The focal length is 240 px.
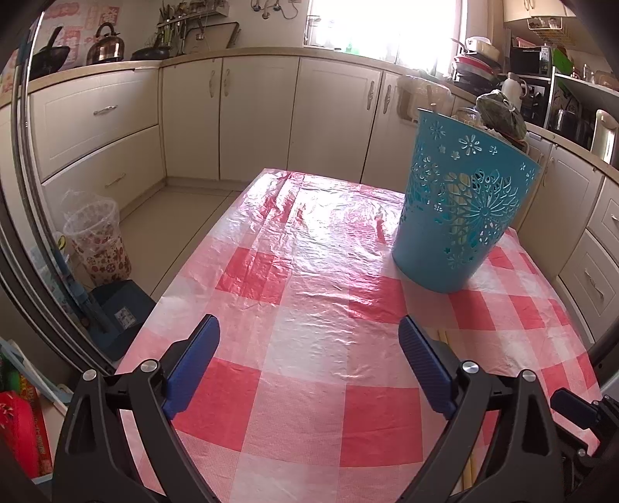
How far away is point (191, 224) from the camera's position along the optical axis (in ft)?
3.222

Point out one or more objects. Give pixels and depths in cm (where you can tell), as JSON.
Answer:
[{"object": "blue cut-out basket", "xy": [464, 217], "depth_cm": 16.0}, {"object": "clear bin", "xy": [99, 240]}, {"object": "blue dustpan", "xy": [120, 313], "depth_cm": 54.9}]

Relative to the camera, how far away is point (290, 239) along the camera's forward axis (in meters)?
0.248

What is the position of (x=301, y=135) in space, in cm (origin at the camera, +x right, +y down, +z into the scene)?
(-3.1, -54.2, 102.0)

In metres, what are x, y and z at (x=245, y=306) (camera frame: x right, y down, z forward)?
(-0.048, 0.041, 0.173)

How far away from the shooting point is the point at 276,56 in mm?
786

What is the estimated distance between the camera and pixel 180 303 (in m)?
0.160

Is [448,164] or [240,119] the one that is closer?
[448,164]

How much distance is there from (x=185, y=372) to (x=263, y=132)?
3.750 ft

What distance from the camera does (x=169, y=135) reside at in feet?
3.394

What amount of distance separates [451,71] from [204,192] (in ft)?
5.931

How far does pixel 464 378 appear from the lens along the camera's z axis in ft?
0.200

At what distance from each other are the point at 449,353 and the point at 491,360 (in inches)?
5.68

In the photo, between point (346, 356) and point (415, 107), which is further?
point (415, 107)

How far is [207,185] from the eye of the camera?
1.228 metres

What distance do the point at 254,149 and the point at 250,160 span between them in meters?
0.063

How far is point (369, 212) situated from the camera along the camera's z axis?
320 mm

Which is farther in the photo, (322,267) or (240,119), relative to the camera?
(240,119)
